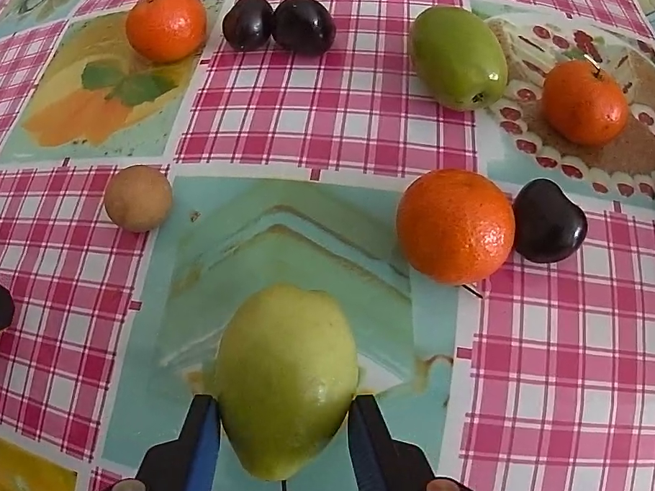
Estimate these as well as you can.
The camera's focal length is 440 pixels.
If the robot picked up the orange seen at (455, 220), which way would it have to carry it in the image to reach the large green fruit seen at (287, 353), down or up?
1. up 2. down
2.

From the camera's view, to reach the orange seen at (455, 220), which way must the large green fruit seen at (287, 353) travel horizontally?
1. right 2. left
1.

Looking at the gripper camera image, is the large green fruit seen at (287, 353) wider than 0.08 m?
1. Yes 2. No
2.

